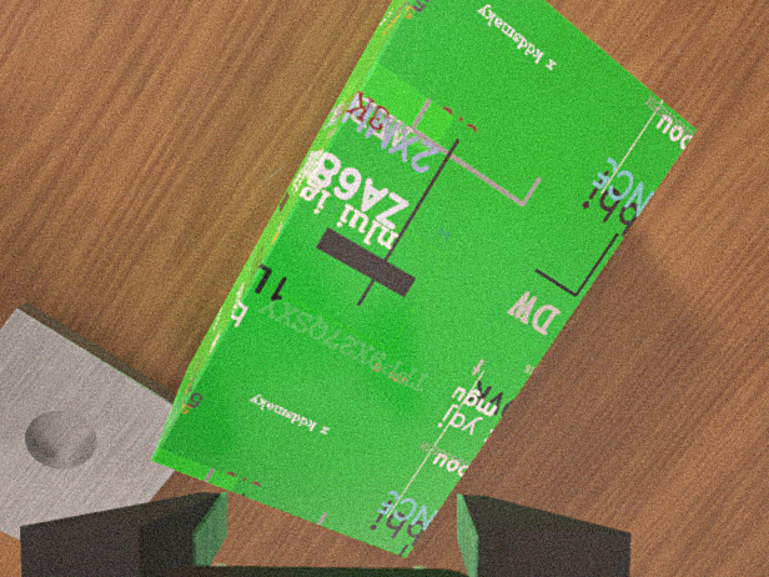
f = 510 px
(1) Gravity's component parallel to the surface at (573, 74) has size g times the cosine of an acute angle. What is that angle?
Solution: 90°
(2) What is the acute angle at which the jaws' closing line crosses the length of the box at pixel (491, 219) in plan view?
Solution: 58°
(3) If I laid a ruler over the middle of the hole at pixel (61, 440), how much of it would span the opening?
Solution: 27 millimeters
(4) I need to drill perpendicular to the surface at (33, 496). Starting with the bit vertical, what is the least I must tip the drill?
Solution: 0°
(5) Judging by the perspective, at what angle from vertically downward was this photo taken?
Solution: 19°
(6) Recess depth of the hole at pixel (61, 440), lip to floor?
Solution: 7 millimeters
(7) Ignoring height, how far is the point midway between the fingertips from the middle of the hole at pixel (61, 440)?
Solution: 107 millimeters
